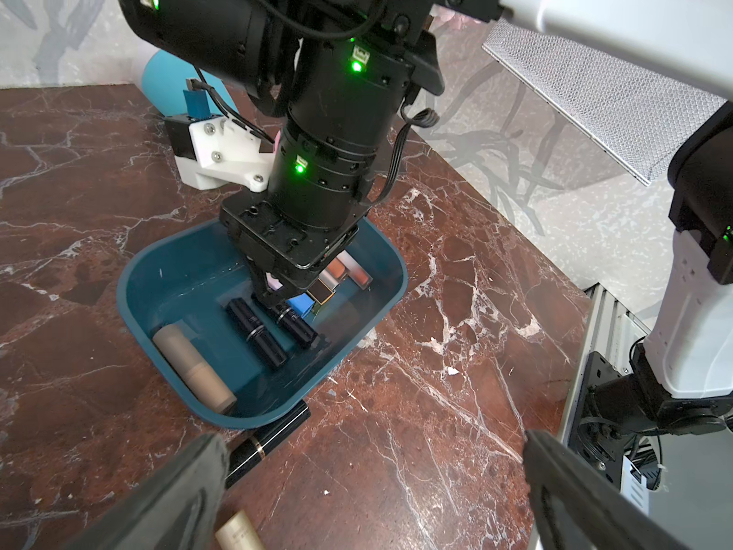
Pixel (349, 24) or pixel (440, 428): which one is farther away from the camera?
pixel (440, 428)

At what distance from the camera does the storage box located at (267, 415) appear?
approximately 215 millimeters

